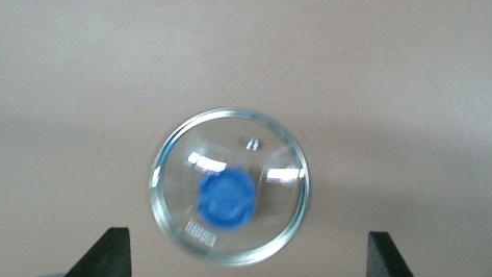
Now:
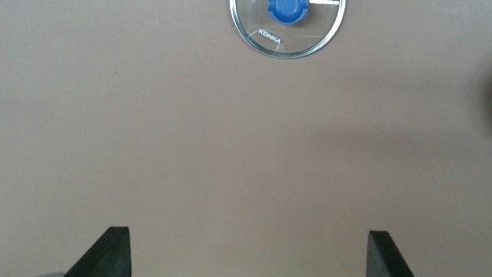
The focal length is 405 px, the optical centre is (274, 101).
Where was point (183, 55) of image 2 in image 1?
[80, 245]
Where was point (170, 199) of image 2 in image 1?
out of view
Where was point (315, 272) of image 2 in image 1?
out of view
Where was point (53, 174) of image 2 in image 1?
out of view
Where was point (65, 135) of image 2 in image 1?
out of view
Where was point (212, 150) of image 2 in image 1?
out of view
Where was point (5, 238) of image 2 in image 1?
out of view
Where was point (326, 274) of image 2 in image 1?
out of view
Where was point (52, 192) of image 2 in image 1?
out of view
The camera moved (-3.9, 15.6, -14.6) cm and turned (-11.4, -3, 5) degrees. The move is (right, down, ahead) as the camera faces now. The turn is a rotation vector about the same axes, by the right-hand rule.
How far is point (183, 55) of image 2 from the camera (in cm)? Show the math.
Same point in image 1: (80, 245)
Lens distortion: small
Without the rotation = (80, 245) rotated by (11.4, 3, -5) degrees = (123, 171)
Parallax in y = 171 − 55 = 116 px
Pixels from centre = 171 − 101 = 70 px
Depth = (focal length × move down − pixels from centre × move ahead) / parallax = (405 × 15.6 − 70 × (-14.6)) / 116 = (6318 − (-1022)) / 116 = 7340 / 116 = 63.3 cm
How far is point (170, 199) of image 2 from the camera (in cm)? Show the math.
Same point in image 1: out of view, so can't triangulate
Depth by eye ≈ 68.0 cm
